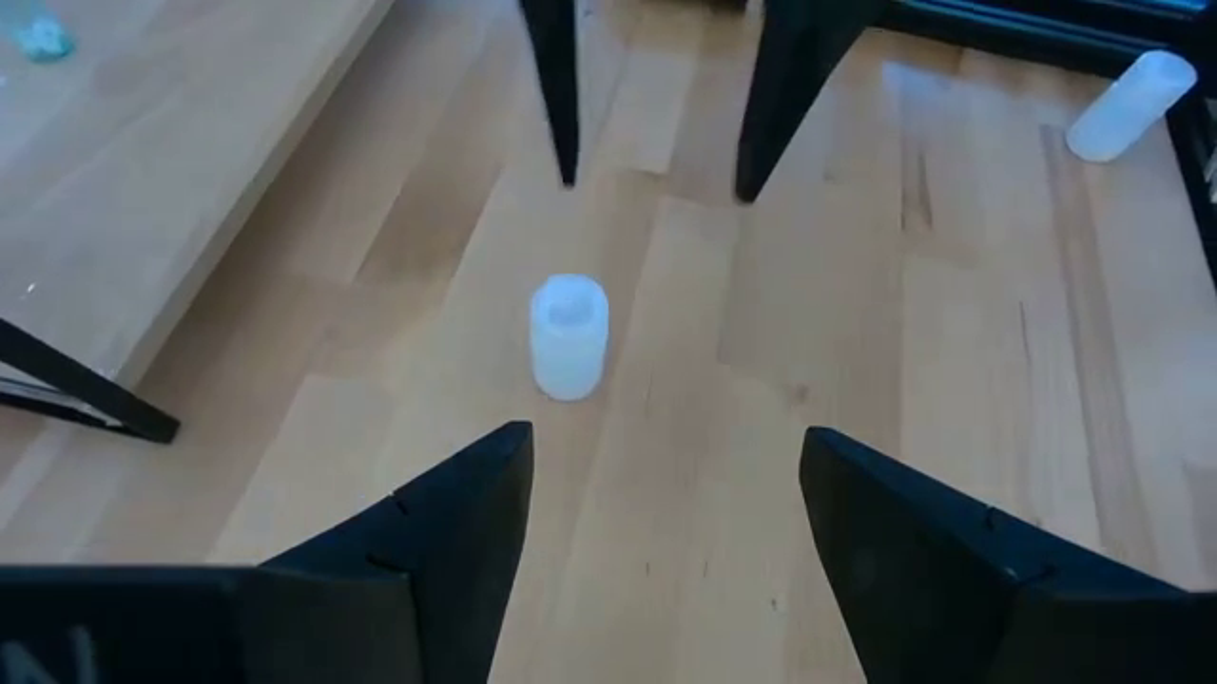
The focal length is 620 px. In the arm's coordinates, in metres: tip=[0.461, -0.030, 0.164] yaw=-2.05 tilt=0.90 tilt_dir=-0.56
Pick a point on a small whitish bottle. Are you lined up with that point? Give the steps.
Small whitish bottle: at (567, 339)
Going straight down, the gripper lands at: (600, 605)
Gap right in the image: about -0.019 m
Gap up in the image: about 0.091 m
Image right, in the arm's axes = (cos(yaw), sin(yaw)) = (cos(-2.05), sin(-2.05)) = (-0.461, -0.887)
Image up, in the arm's axes = (-sin(yaw), cos(yaw)) = (0.887, -0.461)
Move = gap right * image right + gap up * image up = -0.019 * (-0.461, -0.887) + 0.091 * (0.887, -0.461) = (0.089, -0.025) m
Target = tip + move = (0.461, -0.030) + (0.089, -0.025) = (0.550, -0.055) m
Distance to move = sqrt(0.089^2 + (-0.025)^2) = 0.092 m
Lined up (within 0.02 m)? 0.092 >= 0.02, so no
